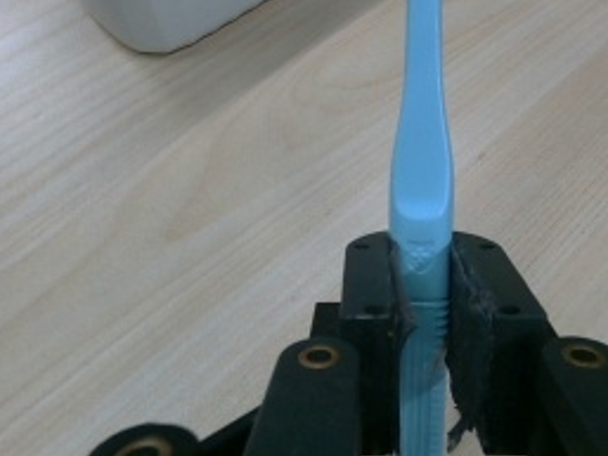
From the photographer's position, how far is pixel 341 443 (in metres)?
0.055

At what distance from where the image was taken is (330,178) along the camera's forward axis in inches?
7.66

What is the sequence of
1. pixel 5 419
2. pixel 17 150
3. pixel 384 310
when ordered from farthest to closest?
pixel 17 150 > pixel 5 419 > pixel 384 310

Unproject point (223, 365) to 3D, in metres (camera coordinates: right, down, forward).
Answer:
(-0.025, 0.044, 0.168)

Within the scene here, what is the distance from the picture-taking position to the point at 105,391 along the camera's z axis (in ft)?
0.550

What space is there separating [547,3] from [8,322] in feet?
0.833

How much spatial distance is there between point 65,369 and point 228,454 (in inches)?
4.83

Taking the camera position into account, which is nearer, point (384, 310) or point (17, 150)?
point (384, 310)

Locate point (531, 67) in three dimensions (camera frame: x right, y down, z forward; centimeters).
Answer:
(9.8, -7.0, 21.2)

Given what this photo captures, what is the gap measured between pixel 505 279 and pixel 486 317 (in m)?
0.011

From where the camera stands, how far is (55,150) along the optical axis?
0.209m

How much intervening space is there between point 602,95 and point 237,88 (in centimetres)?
15.3

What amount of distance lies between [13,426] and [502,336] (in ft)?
0.507

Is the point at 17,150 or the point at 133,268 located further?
the point at 17,150

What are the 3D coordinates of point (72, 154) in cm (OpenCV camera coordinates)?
(-8.6, -2.7, 20.8)

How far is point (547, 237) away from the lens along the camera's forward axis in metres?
0.178

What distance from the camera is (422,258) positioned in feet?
0.323

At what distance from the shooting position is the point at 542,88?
8.15 inches

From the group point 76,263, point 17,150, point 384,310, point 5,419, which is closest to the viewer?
point 384,310

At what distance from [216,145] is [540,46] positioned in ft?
0.482

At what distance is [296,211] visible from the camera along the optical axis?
19.0 cm

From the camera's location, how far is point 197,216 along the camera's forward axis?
192 millimetres

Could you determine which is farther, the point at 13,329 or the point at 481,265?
the point at 13,329
